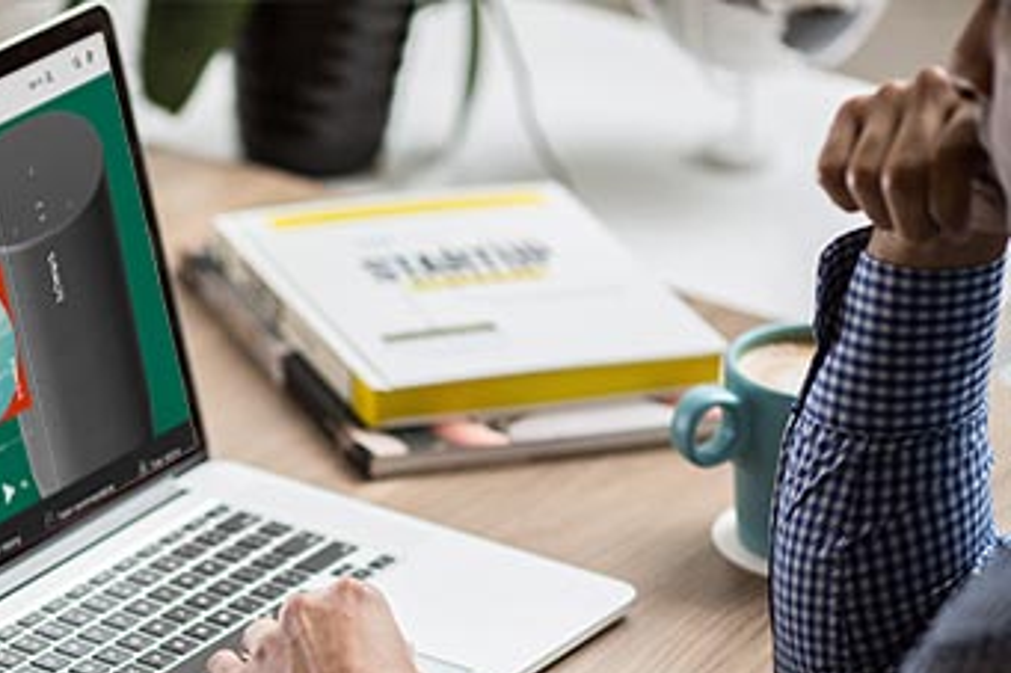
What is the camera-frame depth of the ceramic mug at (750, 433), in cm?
223.4
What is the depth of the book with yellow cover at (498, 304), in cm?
244.9
